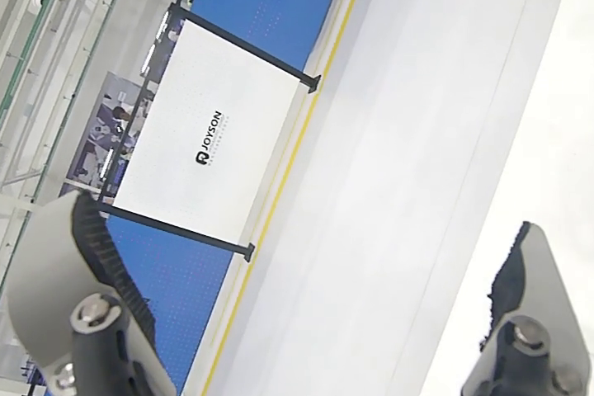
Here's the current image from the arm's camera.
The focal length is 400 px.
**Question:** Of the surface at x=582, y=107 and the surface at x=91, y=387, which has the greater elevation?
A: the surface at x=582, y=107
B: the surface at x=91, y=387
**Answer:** B

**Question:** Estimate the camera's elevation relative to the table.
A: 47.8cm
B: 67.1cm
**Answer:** A

